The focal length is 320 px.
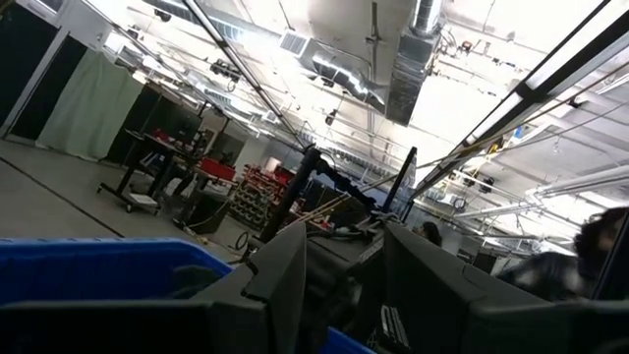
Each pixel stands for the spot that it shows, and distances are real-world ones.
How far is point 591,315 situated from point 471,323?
24mm

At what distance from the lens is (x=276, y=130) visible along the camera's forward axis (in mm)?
5265

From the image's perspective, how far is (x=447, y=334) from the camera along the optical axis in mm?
65

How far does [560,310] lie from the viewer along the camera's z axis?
0.039 meters

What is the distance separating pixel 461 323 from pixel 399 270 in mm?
30

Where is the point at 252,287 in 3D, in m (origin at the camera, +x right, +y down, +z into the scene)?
(-0.013, 0.022, 0.063)

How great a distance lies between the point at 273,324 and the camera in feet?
0.200

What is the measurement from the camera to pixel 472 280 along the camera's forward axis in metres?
0.065

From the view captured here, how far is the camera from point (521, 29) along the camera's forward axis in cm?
196.7

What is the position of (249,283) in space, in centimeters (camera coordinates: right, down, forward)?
(-1.4, 2.2, 6.4)

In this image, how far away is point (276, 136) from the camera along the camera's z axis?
5260 mm

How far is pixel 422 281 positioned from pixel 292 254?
3.2 centimetres

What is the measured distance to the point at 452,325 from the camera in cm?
6.3

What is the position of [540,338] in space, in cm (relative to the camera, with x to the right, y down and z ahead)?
(2.9, 2.2, 4.2)

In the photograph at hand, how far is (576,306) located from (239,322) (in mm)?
41

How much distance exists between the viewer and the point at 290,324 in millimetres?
78

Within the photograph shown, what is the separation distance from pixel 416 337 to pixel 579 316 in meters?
0.051
